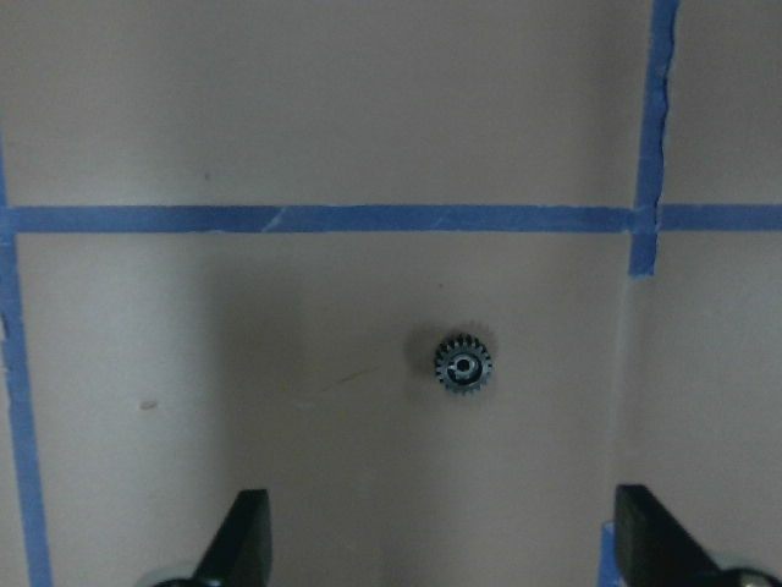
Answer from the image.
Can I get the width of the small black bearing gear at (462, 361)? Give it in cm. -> 2.0 centimetres
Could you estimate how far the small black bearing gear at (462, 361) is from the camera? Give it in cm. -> 20.4 centimetres
